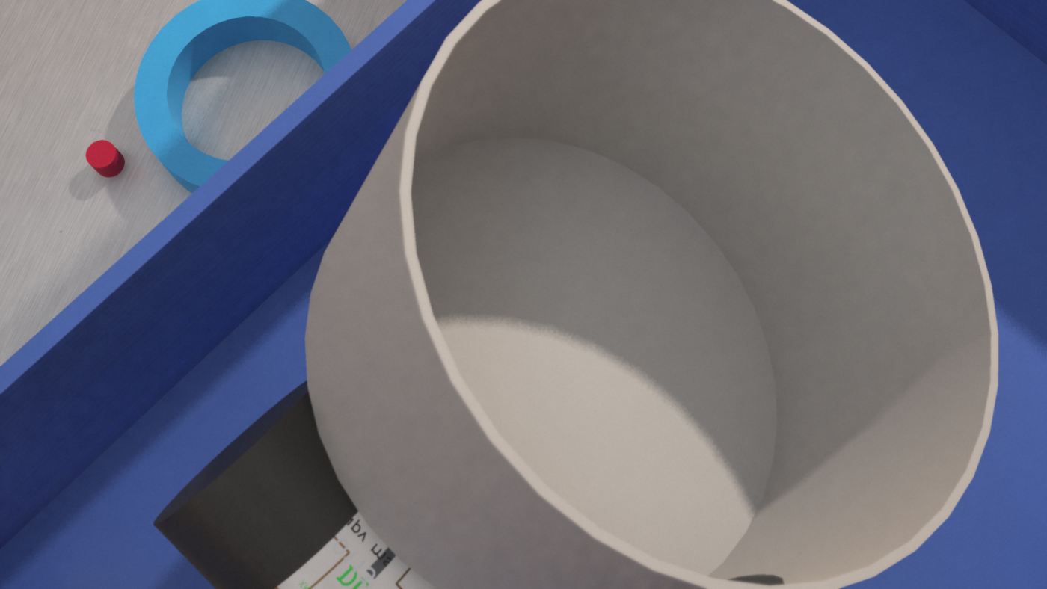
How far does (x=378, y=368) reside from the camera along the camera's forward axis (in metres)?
0.316

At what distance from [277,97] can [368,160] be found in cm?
8.7

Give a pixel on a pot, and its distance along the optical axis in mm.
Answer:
[653, 309], 448 mm

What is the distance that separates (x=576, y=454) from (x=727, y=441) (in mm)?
66

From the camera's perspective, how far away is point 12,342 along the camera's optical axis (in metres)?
0.536

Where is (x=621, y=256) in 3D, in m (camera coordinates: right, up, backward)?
(0.039, 0.015, -0.451)

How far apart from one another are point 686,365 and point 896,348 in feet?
0.269

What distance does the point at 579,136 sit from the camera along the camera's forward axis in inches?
17.92

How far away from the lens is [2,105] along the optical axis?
569mm

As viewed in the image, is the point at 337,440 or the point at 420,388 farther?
the point at 337,440

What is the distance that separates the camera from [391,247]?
297 mm

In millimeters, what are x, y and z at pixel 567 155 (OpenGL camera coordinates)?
(18, 56, -459)

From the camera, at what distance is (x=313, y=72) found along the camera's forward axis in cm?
57.2

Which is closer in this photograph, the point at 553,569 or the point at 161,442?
the point at 553,569

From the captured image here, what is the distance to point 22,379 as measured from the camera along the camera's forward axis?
16.24 inches

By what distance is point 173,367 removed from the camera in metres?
0.511

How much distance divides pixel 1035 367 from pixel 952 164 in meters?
0.104

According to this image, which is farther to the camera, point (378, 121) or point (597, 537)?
point (378, 121)
